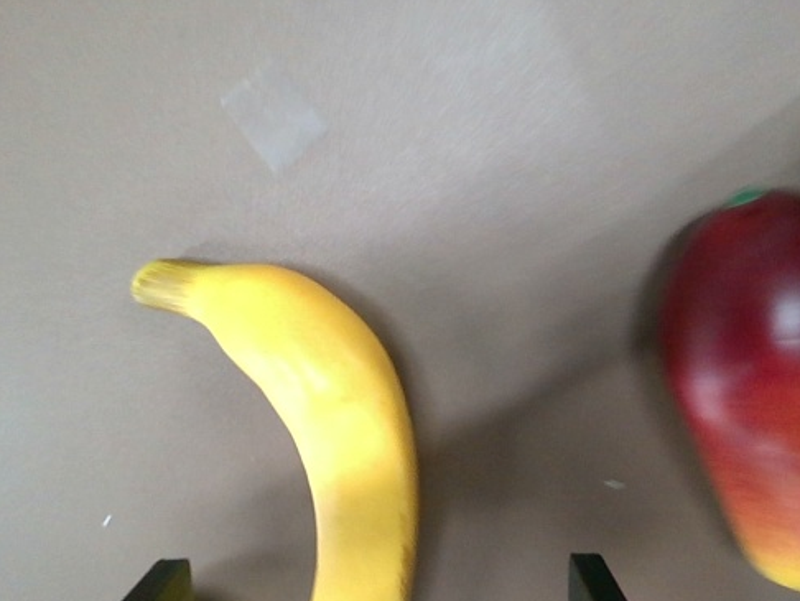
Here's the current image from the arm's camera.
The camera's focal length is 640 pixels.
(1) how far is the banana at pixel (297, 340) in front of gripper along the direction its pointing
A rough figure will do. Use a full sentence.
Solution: Looking down the gripper's axis, the fingertips are behind the banana at pixel (297, 340) by 4 centimetres.
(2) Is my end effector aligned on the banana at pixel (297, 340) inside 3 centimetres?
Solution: No.
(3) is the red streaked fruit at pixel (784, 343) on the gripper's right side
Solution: Yes.
